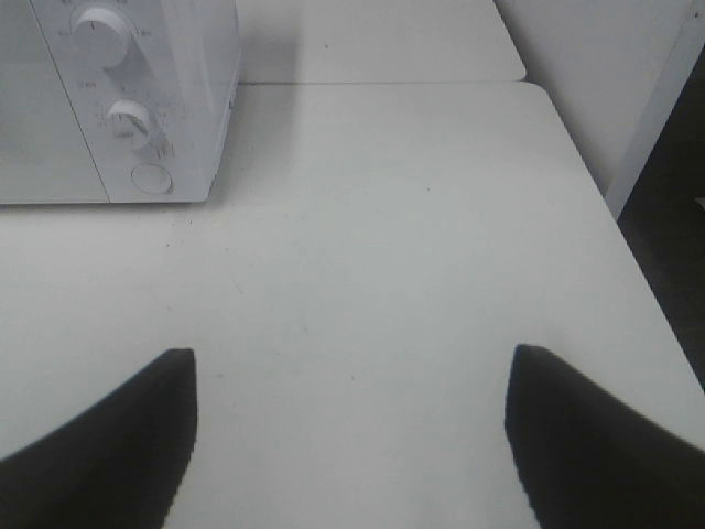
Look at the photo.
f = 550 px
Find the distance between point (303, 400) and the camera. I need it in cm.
40.2 cm.
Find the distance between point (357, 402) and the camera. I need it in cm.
40.0 cm.
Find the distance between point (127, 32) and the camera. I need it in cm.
40.6 cm.
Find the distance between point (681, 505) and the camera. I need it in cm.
6.4 cm.
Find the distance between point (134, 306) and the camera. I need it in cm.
46.4 cm.
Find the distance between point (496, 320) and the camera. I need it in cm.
45.3 cm.
